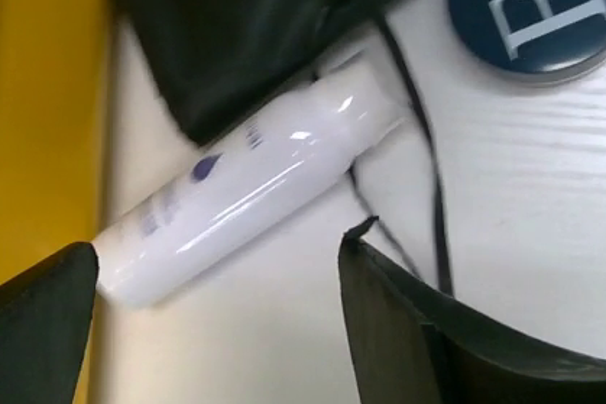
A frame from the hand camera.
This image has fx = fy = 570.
A list of the two items meant to run from left to right was accidentally written right to left. Which item heads that mistaken list, the luggage or the loose white bottle near (249, 181)? the loose white bottle
A bar sliding in from the left side of the image would reach which one last, the loose white bottle near (249, 181) or the luggage? the loose white bottle
